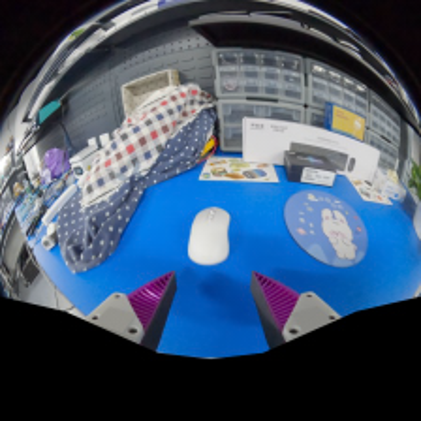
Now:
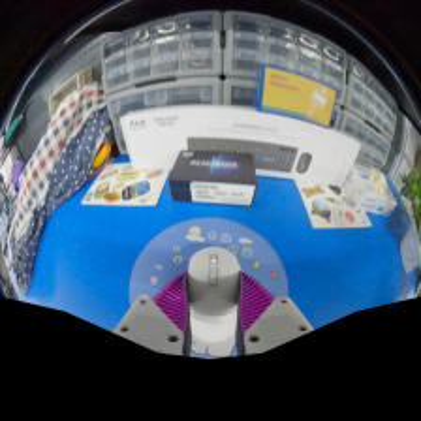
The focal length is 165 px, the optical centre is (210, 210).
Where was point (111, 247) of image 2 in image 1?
[257, 205]
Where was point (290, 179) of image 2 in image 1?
[344, 175]
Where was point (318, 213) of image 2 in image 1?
[364, 193]
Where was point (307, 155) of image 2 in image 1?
[353, 159]
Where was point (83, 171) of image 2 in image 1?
[197, 155]
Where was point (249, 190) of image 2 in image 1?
[332, 176]
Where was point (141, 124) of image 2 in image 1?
[260, 127]
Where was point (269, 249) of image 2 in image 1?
[349, 206]
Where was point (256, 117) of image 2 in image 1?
[328, 134]
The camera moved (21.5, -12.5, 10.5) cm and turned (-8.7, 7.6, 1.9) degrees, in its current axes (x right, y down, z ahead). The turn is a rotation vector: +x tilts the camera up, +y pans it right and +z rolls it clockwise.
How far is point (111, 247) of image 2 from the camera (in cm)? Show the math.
Same point in image 1: (257, 205)
Lens distortion: too large to triangulate
Estimated depth ≈ 23.2 cm
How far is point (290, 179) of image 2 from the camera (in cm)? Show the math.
Same point in image 1: (344, 175)
Lens distortion: too large to triangulate
Estimated depth ≈ 33.8 cm
